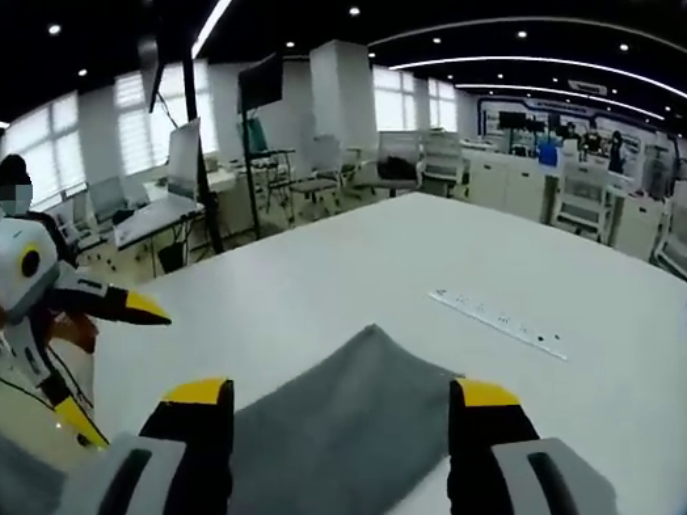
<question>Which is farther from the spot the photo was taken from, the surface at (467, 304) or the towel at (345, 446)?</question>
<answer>The surface at (467, 304).</answer>
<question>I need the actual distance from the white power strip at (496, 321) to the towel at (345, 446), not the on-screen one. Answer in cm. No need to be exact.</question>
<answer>31 cm.</answer>
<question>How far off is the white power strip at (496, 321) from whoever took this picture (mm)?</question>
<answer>398 mm.</answer>
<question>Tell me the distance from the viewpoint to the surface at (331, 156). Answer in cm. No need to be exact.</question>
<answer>341 cm.</answer>
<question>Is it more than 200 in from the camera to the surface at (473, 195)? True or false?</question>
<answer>False.</answer>
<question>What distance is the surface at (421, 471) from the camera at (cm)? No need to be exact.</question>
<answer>20 cm.</answer>
